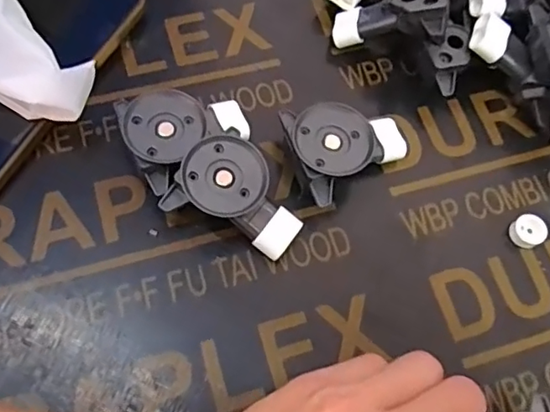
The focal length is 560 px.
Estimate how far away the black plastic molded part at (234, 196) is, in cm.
28.5
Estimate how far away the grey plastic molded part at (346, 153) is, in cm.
30.1
